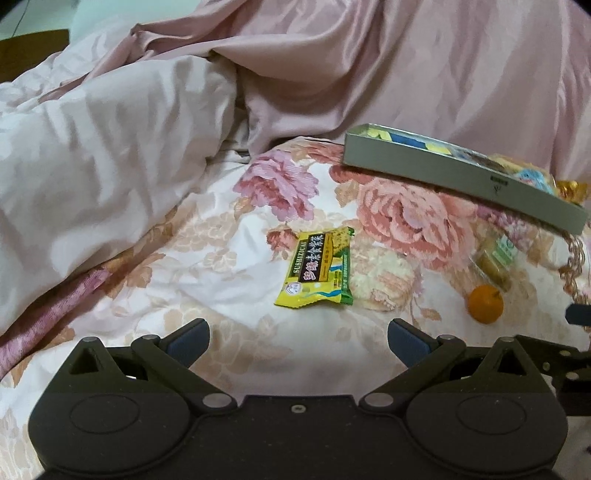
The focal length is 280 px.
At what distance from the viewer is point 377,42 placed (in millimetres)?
373

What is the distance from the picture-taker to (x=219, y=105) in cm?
32.3

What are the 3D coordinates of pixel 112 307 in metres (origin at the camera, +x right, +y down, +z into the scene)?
(-0.151, 0.043, 0.184)

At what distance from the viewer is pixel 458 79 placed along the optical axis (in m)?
0.425

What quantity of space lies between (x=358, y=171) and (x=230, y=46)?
23.1 cm

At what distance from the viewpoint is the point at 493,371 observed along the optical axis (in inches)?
2.40

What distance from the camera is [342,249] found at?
0.234 m

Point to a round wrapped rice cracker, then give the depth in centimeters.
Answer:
[381,283], 21.3 centimeters

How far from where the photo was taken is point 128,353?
0.078 meters

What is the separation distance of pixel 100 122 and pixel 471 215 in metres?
0.384

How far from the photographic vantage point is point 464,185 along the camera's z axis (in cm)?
25.7

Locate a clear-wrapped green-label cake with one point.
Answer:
[495,264]

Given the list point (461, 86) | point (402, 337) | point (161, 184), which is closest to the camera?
point (402, 337)

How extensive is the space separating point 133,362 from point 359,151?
28.2cm

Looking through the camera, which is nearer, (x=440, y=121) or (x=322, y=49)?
(x=322, y=49)

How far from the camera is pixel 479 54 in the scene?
0.365m

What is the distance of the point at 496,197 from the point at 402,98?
0.366 m

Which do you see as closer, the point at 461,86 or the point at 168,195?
the point at 168,195

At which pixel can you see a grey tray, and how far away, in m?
(436, 168), 0.260 m

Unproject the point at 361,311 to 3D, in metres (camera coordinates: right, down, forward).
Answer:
(0.049, 0.044, 0.207)

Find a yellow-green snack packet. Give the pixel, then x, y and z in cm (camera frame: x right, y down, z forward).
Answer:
(318, 268), at (1.6, 1.1, 22.0)
